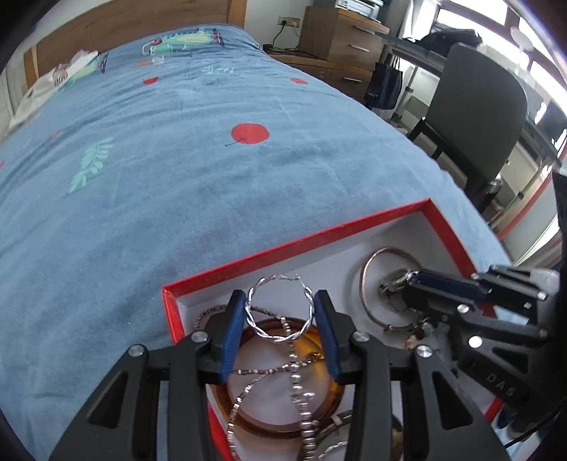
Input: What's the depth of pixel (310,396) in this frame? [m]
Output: About 0.098 m
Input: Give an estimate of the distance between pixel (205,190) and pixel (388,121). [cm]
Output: About 176.6 cm
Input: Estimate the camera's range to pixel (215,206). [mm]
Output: About 161 mm
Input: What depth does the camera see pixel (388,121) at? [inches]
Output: About 54.6 in
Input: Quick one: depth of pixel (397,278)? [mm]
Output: About 138 mm
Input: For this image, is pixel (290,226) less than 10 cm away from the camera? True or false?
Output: False
